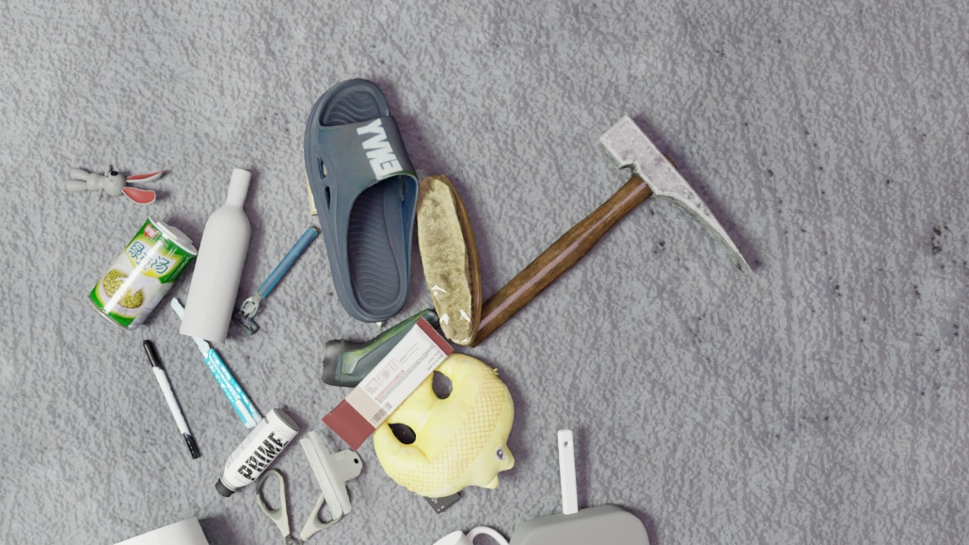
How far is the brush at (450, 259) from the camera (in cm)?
95.4
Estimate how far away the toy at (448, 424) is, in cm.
96.4
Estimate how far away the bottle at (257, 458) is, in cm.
99.5
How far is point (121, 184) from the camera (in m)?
0.980
